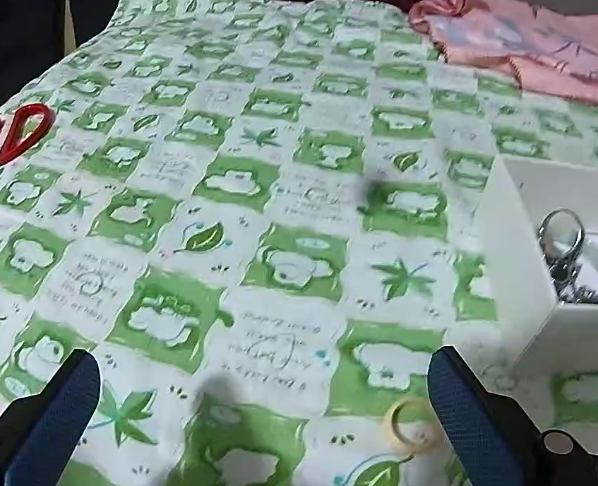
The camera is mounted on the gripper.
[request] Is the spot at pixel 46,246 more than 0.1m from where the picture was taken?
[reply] Yes
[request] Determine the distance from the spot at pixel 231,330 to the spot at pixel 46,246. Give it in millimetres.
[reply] Around 115mm
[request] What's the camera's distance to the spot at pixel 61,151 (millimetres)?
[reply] Around 271mm
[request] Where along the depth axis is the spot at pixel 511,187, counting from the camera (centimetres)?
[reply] Around 17.6cm
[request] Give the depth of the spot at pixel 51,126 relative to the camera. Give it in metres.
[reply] Around 0.297m
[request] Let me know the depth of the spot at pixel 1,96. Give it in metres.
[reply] Around 0.671m
